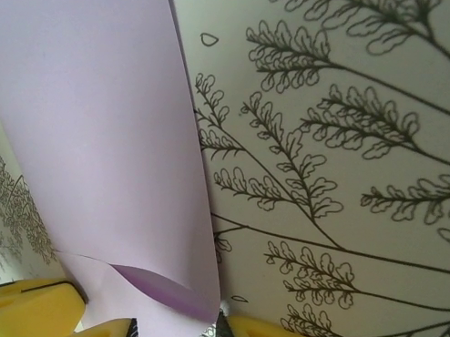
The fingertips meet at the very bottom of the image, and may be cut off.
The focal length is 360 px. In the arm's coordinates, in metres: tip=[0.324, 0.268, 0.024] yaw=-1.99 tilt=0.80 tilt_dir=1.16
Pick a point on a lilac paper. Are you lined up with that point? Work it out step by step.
Lilac paper: pixel (78, 56)
Going straight down, the gripper lands at: (201, 314)
Error right in the image ≈ -0.047 m
Error up in the image ≈ 0.066 m
Image right, in the arm's axes = (cos(yaw), sin(yaw)) = (cos(-1.99), sin(-1.99)) = (-0.407, -0.913)
Image up, in the arm's axes = (-sin(yaw), cos(yaw)) = (0.913, -0.407)
Move = error right * image right + error up * image up = -0.047 * (-0.407, -0.913) + 0.066 * (0.913, -0.407) = (0.079, 0.016) m
New position = tip + move = (0.324, 0.268) + (0.079, 0.016) = (0.403, 0.284) m
Distance to move = sqrt(0.079^2 + 0.016^2) = 0.081 m
Lined up (within 0.02 m)? 0.081 >= 0.02, so no
